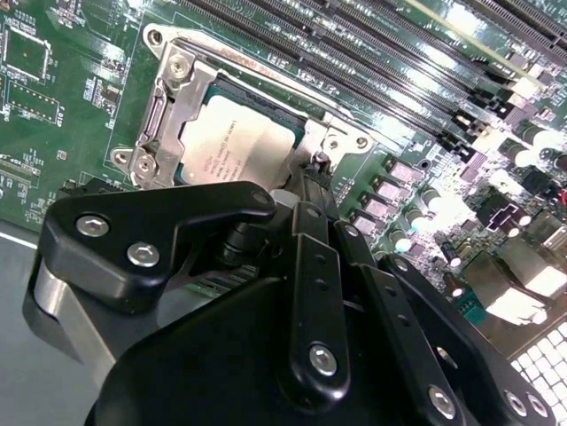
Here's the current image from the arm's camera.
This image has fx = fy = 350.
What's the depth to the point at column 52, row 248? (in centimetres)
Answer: The range from the camera to the point at column 52, row 248 is 6.9 centimetres.
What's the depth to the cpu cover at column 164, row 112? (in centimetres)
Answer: The range from the camera to the cpu cover at column 164, row 112 is 14.4 centimetres.
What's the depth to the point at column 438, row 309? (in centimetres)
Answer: The range from the camera to the point at column 438, row 309 is 10.2 centimetres.
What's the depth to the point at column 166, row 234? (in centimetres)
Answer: The range from the camera to the point at column 166, row 234 is 8.1 centimetres.
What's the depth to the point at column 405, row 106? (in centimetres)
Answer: The range from the camera to the point at column 405, row 106 is 14.5 centimetres.
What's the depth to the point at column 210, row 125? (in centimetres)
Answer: The range from the camera to the point at column 210, row 125 is 14.5 centimetres.
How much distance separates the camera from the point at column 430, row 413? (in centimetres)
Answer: In camera coordinates, the point at column 430, row 413 has a depth of 6.1 centimetres.
